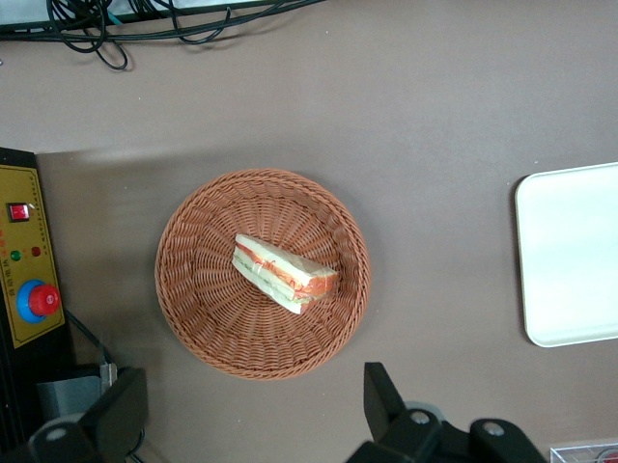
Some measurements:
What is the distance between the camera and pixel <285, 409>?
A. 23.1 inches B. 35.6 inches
A
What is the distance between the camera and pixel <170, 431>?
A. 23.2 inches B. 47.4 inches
A
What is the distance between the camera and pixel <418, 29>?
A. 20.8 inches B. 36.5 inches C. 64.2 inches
A
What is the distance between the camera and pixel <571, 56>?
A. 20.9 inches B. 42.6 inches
A
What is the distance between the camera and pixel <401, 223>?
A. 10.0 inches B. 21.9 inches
B
